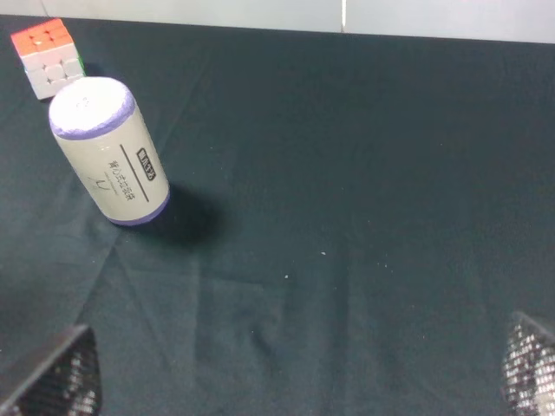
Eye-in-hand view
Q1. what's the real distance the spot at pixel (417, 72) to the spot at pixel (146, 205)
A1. Around 34.1 cm, point to point.

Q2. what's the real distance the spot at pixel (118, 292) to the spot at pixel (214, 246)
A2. Around 8.7 cm, point to point.

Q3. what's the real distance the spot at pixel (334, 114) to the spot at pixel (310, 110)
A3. Around 2.7 cm, point to point.

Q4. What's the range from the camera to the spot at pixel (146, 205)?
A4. Depth: 46.6 cm.

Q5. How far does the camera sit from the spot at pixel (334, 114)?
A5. Looks like 56.3 cm.

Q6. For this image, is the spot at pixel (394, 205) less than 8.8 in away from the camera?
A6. no

